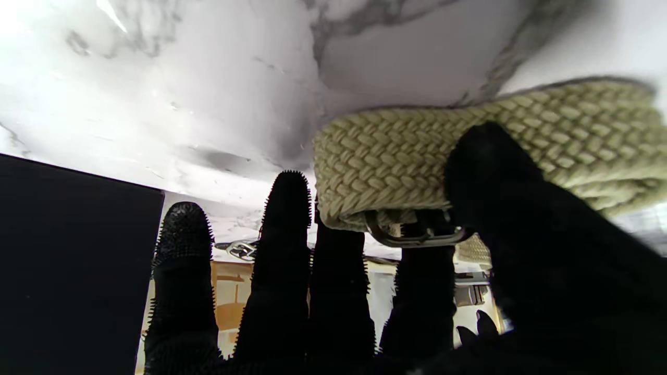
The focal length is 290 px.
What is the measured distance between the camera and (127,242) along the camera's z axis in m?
0.15

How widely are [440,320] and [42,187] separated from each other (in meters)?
0.18

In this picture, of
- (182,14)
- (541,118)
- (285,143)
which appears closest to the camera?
(182,14)

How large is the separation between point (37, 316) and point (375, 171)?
154 mm

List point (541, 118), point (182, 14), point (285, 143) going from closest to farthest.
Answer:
1. point (182, 14)
2. point (541, 118)
3. point (285, 143)

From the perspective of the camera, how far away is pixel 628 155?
0.255ft

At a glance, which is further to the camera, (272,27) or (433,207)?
(433,207)

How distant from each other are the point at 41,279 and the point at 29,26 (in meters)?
0.11

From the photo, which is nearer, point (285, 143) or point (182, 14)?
point (182, 14)

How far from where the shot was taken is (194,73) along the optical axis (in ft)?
0.27

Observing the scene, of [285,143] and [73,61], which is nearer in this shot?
[73,61]

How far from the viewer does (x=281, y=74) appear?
8.4 centimetres

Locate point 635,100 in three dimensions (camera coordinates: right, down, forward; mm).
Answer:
(93, -27, 84)

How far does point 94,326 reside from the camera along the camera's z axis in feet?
0.43

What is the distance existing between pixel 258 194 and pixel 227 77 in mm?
103

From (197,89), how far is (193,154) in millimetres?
48

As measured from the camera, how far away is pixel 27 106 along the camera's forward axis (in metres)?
0.09

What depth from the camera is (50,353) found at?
119 mm

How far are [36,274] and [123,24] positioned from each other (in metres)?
0.12

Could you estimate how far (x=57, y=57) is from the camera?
2.97 inches

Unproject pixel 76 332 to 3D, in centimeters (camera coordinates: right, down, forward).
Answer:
(-11.3, 6.4, 12.7)

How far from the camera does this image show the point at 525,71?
0.09 meters

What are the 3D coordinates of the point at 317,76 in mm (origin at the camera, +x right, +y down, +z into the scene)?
(-3, -34, 85)
